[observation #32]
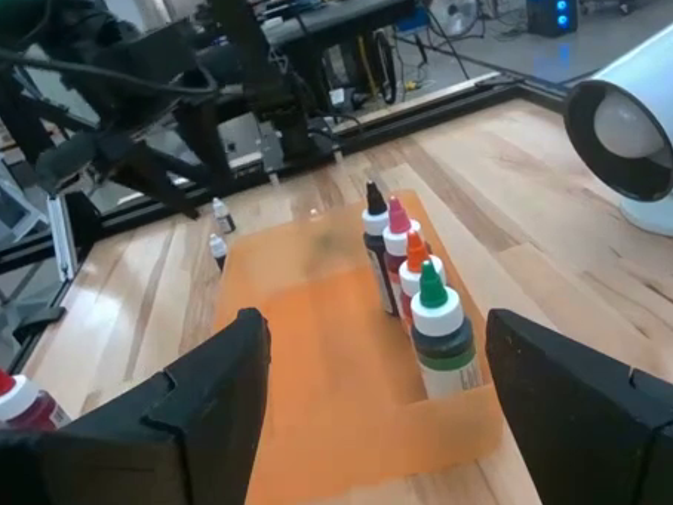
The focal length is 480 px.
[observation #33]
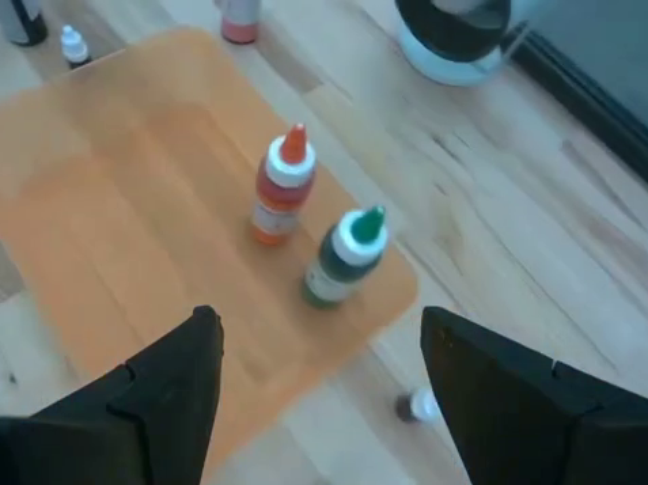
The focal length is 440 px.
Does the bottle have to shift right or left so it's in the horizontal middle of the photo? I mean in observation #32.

right

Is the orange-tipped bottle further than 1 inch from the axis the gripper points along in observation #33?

no

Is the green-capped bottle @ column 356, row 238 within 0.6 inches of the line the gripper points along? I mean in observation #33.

no

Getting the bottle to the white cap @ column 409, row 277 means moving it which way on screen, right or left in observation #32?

right

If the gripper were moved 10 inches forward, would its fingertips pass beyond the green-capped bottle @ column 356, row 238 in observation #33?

yes

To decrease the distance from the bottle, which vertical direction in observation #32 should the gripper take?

down

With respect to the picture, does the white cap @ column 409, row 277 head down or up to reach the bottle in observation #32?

down

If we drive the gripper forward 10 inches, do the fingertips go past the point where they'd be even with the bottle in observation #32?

yes

